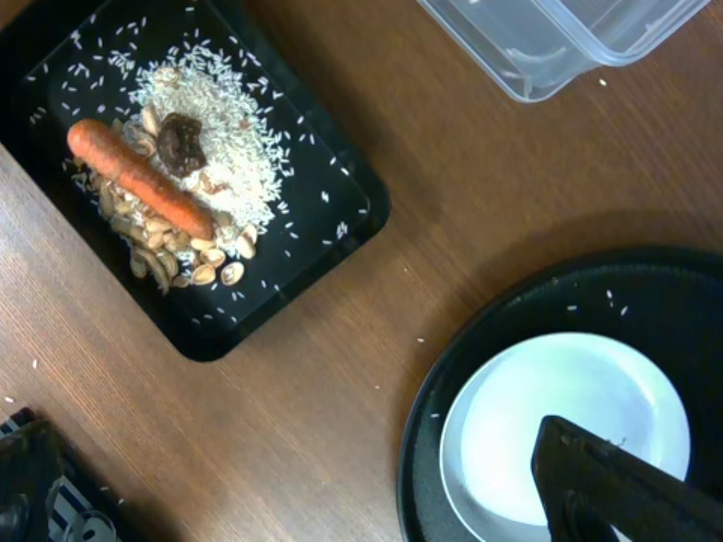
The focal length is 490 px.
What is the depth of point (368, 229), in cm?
36.7
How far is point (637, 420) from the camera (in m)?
0.377
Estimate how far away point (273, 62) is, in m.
0.348
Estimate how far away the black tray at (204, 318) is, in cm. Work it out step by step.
Physical size ≈ 19.2 cm
Edge pixels: (75, 227), (277, 56)
Size in the image = √((277 - 75)² + (227 - 56)²) = 265 px
Distance = focal length × physical size / size in the image = 490 × 19.2 / 265 = 35.5 cm
